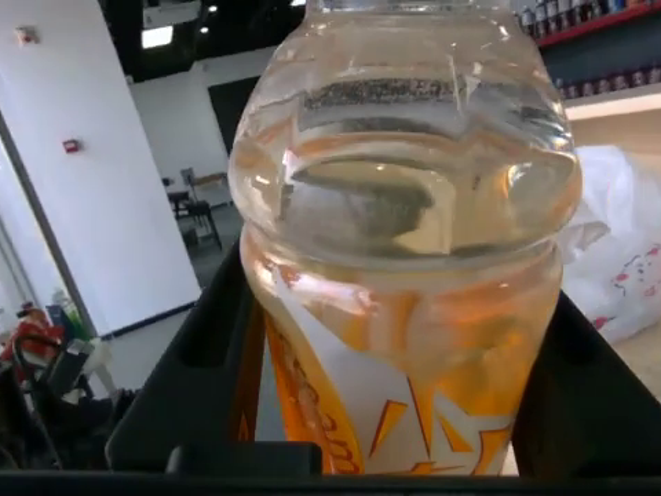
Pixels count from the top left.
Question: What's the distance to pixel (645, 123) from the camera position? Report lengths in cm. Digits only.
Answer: 63.3

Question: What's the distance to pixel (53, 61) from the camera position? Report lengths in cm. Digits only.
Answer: 273.3

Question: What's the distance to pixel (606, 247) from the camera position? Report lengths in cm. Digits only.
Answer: 40.6

